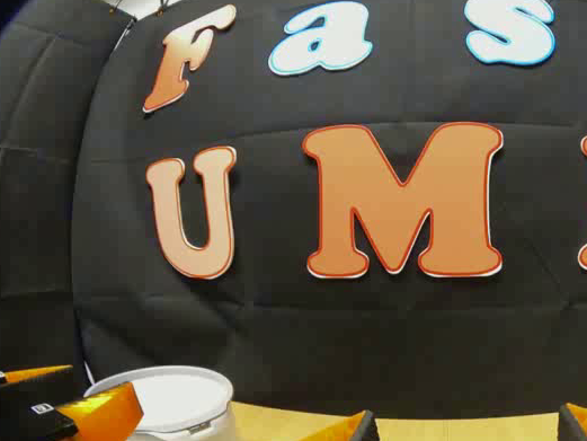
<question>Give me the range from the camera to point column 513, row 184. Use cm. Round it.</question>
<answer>53 centimeters</answer>
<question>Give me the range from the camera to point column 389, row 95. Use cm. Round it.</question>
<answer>62 centimeters</answer>
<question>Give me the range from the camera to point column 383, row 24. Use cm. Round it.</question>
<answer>63 centimeters</answer>
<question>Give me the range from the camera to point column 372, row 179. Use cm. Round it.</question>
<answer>61 centimeters</answer>
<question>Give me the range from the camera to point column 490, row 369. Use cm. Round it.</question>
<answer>53 centimeters</answer>
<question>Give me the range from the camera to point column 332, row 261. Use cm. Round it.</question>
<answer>64 centimeters</answer>
